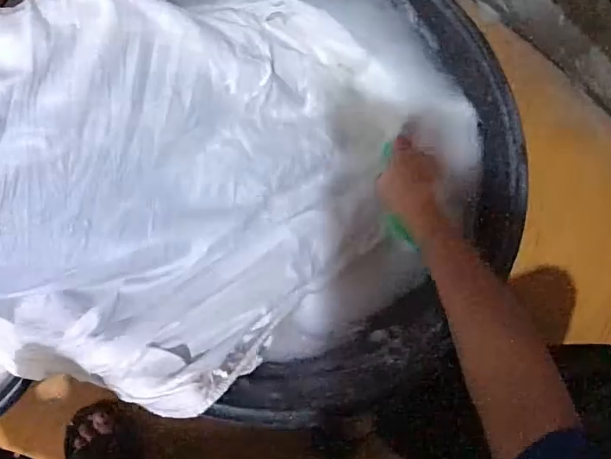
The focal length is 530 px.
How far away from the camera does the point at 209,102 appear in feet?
1.725

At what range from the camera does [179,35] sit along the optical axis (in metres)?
0.501

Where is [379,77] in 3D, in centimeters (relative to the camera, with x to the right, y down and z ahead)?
(9.6, -18.2, 62.4)

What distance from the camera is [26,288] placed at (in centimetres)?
41.0

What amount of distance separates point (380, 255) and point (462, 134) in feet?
0.552

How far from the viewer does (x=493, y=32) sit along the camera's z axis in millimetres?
833

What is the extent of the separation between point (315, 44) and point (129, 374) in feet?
1.405

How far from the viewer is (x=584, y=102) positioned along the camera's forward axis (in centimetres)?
83.7

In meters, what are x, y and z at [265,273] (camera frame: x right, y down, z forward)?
(-0.040, 0.045, 0.537)

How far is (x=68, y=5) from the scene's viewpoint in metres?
0.442

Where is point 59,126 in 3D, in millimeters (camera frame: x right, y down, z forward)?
(-214, -97, 432)

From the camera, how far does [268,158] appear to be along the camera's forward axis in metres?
0.562

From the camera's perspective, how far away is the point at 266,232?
0.550 meters

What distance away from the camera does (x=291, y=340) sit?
59.0cm
